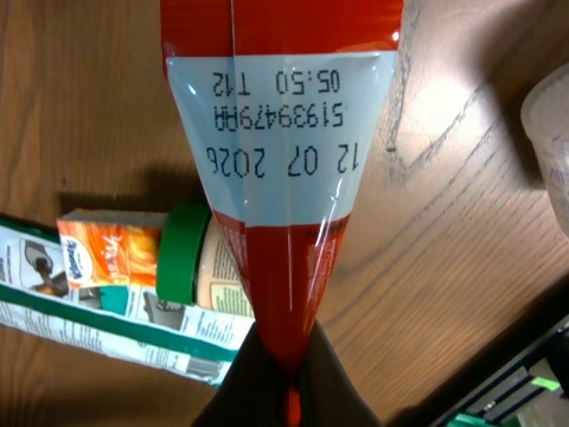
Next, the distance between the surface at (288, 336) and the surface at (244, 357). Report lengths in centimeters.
Roughly 1.3 centimeters.
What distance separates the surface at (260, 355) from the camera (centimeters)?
Looks like 7.8 centimeters.
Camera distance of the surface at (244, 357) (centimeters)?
7.6 centimeters or so.
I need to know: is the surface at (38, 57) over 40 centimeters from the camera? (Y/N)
N
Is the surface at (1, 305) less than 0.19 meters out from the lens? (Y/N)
N
